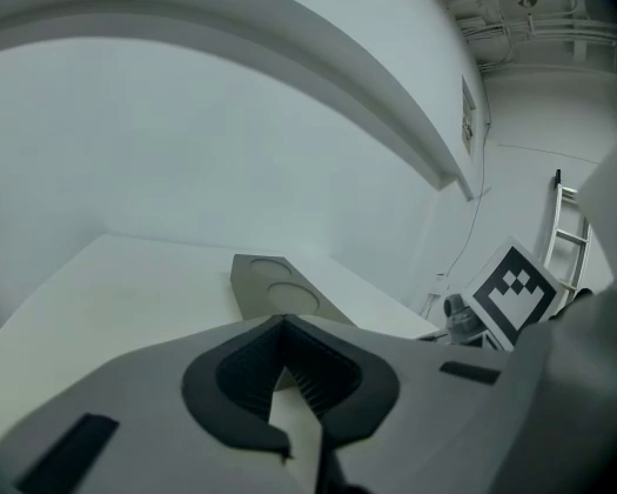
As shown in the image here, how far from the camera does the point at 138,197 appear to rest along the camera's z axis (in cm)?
33.6

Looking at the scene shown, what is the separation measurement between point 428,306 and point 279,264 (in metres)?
1.999

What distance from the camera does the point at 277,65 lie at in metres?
0.396

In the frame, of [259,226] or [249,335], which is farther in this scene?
[259,226]

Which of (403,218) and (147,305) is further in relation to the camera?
(403,218)

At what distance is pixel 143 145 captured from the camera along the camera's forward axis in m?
0.298

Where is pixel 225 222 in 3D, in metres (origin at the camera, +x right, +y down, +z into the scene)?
(-0.254, -0.072, 0.499)

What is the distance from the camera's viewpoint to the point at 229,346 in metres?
0.067

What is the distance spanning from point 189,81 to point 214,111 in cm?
11.6

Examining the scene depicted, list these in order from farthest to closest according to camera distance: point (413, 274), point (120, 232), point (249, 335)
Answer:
point (413, 274)
point (120, 232)
point (249, 335)

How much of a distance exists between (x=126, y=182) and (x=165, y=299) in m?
0.361

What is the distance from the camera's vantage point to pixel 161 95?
0.270 m

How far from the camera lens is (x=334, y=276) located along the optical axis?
572mm

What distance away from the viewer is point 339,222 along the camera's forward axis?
753 millimetres

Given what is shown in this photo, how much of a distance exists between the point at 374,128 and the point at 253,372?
91.6 cm

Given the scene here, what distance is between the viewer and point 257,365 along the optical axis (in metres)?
0.078

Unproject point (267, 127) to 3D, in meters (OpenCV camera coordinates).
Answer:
(-0.118, -0.365, 0.461)

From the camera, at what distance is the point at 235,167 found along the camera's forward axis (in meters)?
0.457

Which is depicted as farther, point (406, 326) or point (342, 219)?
point (342, 219)

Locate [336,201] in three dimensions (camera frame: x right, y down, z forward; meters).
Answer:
(0.117, -0.182, 0.706)

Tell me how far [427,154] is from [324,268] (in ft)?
3.536

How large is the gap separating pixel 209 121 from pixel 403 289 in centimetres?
168.0

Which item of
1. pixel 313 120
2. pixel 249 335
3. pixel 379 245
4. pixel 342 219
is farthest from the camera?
pixel 379 245
